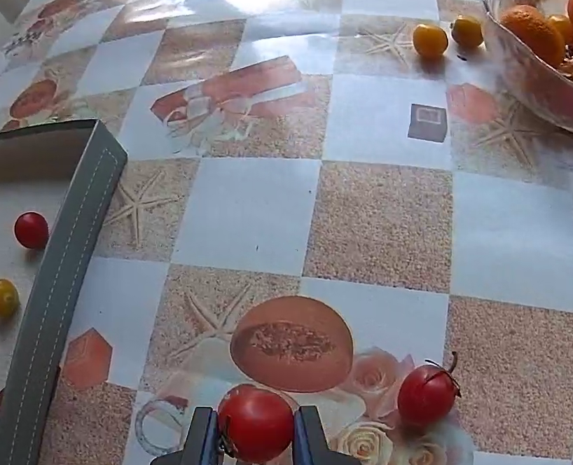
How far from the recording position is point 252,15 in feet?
0.945

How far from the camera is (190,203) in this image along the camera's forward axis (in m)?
0.221

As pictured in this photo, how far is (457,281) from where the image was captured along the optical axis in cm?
17.7

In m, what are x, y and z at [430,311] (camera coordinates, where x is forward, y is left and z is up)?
(0.173, -0.061, -0.032)

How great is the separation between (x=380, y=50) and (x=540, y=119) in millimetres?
103

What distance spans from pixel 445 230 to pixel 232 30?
20.3 centimetres

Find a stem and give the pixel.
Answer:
(455, 373)

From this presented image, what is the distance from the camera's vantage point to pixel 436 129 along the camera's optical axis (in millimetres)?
215

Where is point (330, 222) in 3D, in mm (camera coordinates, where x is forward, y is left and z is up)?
(201, -21, 5)

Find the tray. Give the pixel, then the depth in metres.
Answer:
(82, 227), 0.210 metres

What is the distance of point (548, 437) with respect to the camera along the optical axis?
13.9 centimetres

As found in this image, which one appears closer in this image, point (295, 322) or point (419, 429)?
point (419, 429)

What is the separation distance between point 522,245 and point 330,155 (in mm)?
104

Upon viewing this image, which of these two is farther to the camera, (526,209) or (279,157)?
(279,157)

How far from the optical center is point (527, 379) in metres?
0.152

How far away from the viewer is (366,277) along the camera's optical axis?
0.186 m

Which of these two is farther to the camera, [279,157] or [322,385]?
[279,157]

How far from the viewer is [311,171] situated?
0.216m

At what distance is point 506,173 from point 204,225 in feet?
0.509
